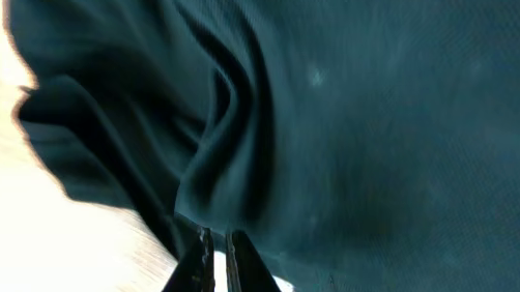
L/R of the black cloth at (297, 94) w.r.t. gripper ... Right.
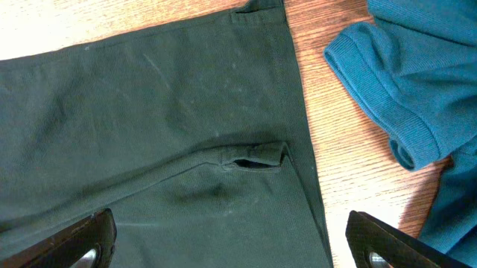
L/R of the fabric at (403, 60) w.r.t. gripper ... Right.
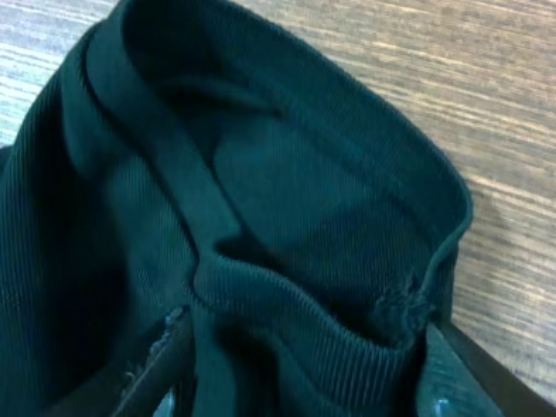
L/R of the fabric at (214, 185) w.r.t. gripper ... Left.
